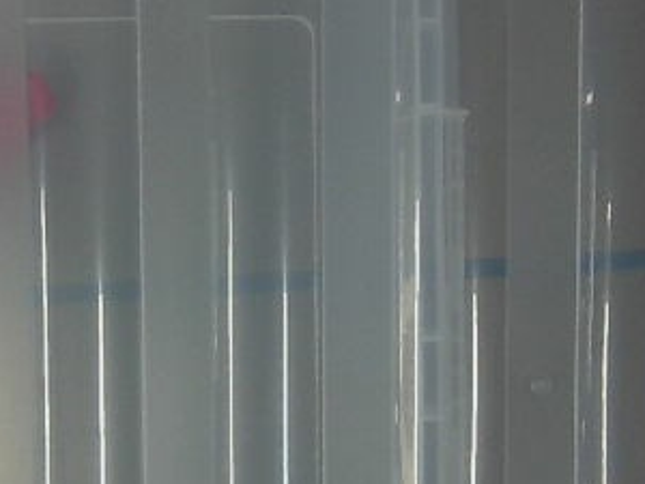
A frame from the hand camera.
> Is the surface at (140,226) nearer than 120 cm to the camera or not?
Yes.
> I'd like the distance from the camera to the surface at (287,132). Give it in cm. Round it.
The depth is 50 cm.
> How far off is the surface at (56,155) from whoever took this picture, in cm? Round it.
Maybe 50 cm.
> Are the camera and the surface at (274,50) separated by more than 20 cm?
Yes.
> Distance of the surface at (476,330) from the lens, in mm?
I'd estimate 510 mm.
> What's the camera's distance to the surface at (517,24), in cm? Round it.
About 50 cm.
